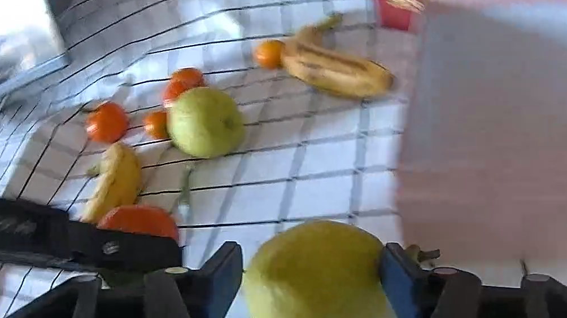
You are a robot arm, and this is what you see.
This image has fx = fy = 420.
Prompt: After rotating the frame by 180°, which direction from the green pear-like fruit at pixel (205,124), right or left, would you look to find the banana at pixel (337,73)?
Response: left

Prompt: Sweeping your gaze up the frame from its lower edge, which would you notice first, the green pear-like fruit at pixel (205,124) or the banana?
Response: the green pear-like fruit

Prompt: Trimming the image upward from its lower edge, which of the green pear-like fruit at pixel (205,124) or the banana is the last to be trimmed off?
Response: the banana

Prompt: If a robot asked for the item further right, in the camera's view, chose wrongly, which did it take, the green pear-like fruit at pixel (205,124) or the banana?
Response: the green pear-like fruit

